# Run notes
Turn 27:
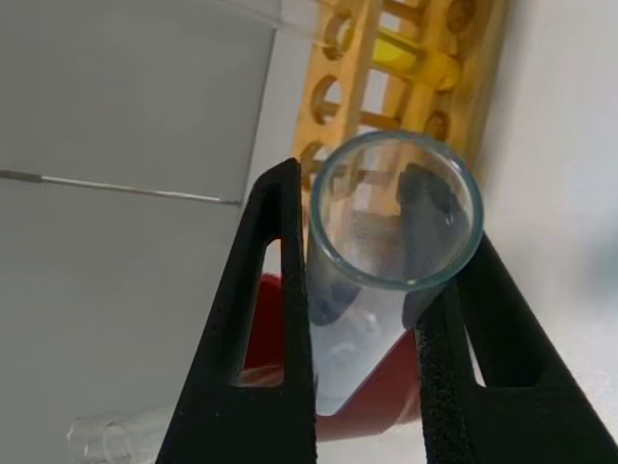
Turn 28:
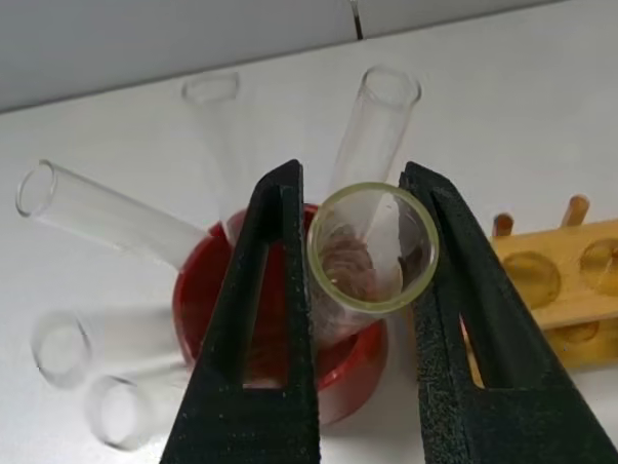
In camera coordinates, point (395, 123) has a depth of 19.8 cm.
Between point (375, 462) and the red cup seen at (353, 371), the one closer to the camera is the red cup seen at (353, 371).
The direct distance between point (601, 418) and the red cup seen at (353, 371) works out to 12.7 cm.
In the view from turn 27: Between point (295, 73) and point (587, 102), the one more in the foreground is point (587, 102).
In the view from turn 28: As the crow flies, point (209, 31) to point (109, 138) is 9.6 cm.
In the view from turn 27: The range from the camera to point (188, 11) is 46.3 cm.
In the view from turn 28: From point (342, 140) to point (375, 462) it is 18.1 cm.
